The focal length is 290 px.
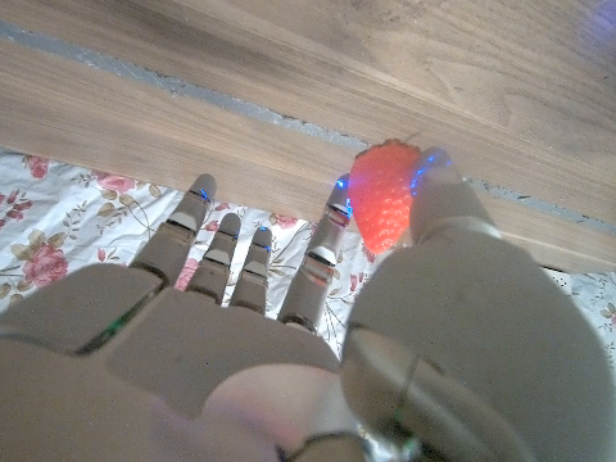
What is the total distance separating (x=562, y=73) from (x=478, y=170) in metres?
0.126

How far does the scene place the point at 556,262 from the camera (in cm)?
65.6

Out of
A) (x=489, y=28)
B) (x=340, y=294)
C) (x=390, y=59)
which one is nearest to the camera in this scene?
(x=489, y=28)

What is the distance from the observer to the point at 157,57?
201 millimetres

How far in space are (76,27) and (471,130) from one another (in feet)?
1.004

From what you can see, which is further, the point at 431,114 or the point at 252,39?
the point at 431,114

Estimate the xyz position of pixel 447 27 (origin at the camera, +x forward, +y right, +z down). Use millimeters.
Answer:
(174, 76, -105)

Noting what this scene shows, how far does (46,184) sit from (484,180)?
0.581 meters

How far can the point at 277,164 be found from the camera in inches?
13.57

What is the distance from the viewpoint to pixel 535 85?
21.2 cm

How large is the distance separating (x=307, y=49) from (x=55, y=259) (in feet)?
1.435

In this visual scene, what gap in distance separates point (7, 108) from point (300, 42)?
12.67 inches

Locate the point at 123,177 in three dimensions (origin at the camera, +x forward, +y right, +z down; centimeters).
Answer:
(42.2, -28.9, -7.7)

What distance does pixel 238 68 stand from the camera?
208 mm

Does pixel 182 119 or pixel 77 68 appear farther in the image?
pixel 182 119

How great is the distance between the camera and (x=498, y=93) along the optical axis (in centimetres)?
21.9

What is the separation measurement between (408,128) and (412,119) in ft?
0.041

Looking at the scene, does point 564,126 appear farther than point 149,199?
No

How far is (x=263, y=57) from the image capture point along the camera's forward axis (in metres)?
0.197

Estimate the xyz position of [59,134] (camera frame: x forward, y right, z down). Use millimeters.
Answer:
(312, -294, -106)

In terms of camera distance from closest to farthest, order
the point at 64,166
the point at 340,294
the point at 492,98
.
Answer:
1. the point at 492,98
2. the point at 64,166
3. the point at 340,294

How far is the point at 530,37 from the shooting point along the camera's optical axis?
0.180 meters

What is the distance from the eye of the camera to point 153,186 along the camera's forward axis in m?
0.447
